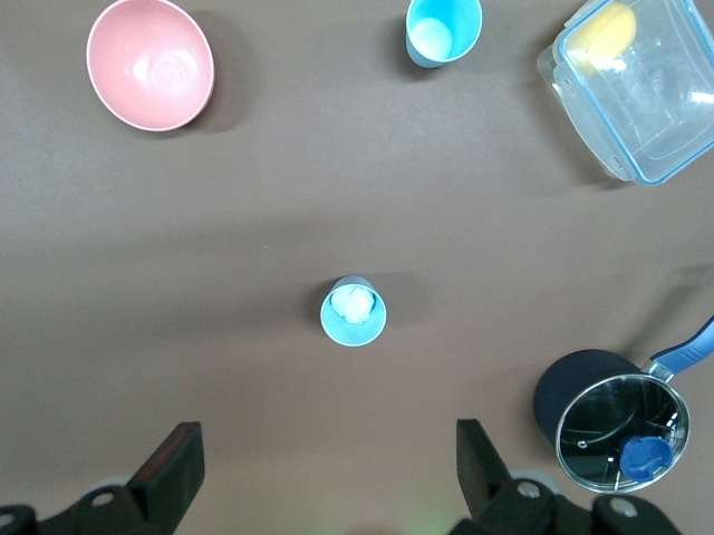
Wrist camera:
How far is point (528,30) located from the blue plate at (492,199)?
There isn't a blue plate in this view.
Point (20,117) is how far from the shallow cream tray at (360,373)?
There isn't a shallow cream tray in this view.
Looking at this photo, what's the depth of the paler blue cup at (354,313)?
~552 mm.
